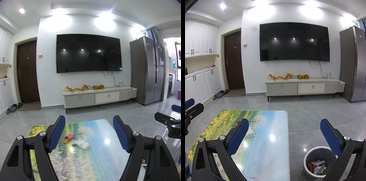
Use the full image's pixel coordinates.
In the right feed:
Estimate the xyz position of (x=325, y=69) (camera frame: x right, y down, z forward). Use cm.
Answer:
(118.2, -52.6, 176.9)

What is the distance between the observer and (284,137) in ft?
1.26

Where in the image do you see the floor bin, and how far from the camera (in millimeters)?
(319, 160), 453 millimeters

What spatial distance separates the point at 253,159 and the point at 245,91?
2.41 m

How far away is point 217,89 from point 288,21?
2799 millimetres

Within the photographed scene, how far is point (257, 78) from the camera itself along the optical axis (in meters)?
2.01

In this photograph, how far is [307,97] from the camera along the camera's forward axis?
6.027 ft

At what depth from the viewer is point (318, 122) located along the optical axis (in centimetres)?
103.2

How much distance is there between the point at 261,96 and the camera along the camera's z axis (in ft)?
6.96

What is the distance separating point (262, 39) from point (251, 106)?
1.42 metres

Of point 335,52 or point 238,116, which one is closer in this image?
point 238,116

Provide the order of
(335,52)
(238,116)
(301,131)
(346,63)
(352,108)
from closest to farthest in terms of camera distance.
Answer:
(238,116), (301,131), (352,108), (346,63), (335,52)

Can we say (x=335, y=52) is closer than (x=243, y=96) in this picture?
Yes

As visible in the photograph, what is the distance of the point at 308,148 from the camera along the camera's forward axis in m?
0.68

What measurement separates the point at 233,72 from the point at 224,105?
4.262 ft

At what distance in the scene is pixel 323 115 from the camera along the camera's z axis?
1173 mm

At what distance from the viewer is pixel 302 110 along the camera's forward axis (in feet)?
4.48

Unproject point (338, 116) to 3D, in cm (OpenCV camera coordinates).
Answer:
(100.5, 41.4, 105.4)
